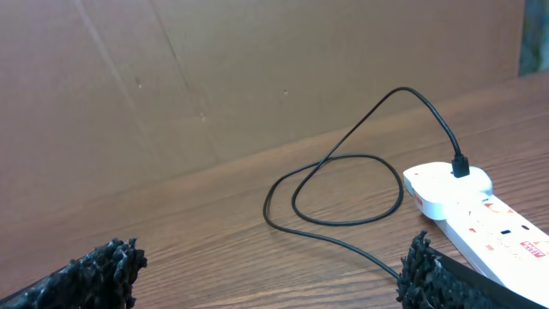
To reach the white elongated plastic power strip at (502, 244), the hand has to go right.
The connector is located 0.26 m from the end effector's fingertips.
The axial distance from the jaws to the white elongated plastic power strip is 0.12 m.
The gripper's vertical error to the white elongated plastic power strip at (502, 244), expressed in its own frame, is 0.10 m down.
